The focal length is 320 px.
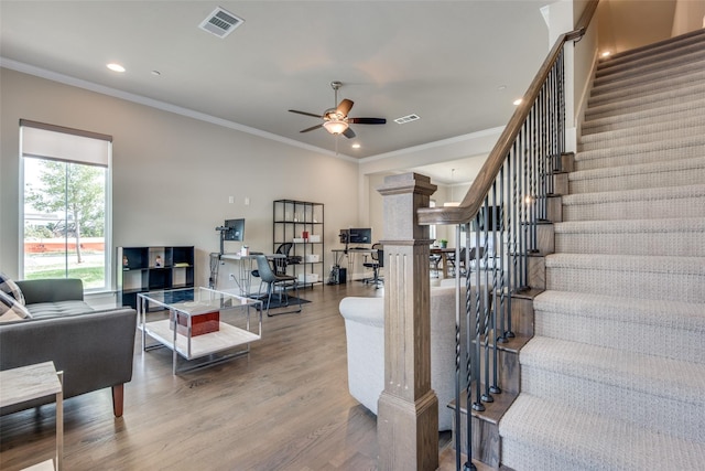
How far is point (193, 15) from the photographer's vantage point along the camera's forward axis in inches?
116

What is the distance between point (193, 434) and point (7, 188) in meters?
3.97

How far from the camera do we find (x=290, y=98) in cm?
467

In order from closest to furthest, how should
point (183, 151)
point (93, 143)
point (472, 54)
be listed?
point (472, 54), point (93, 143), point (183, 151)

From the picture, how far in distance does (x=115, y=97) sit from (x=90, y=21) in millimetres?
1706

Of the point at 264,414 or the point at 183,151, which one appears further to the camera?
the point at 183,151

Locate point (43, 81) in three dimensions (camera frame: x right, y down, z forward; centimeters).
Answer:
(-376, -187, 393)

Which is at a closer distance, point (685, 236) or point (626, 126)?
point (685, 236)

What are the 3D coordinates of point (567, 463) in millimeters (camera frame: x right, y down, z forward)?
(713, 754, 1069)

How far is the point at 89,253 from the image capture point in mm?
4312

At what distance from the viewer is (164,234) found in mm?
4930

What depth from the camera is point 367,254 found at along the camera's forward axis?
866 centimetres

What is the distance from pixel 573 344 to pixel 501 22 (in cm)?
303

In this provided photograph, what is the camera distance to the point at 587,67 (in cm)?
336

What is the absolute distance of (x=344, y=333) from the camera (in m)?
3.51

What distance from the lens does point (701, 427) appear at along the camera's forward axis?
105 centimetres

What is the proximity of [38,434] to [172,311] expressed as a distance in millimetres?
1157

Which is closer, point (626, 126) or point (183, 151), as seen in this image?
point (626, 126)

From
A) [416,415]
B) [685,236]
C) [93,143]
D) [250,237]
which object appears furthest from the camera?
[250,237]

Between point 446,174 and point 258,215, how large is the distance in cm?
653

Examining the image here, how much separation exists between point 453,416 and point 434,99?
438 cm

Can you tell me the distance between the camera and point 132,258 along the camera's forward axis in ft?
15.0

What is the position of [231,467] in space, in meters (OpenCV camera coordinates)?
(-0.56, 1.07, 1.50)
